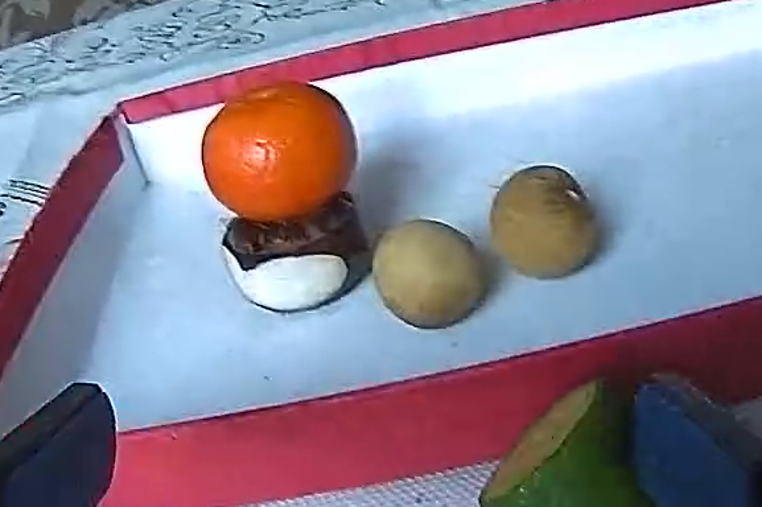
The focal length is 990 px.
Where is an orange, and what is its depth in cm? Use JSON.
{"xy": [276, 149], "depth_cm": 26.2}
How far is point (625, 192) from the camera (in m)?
0.293
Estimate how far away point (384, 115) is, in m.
0.370
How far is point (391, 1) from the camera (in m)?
0.529
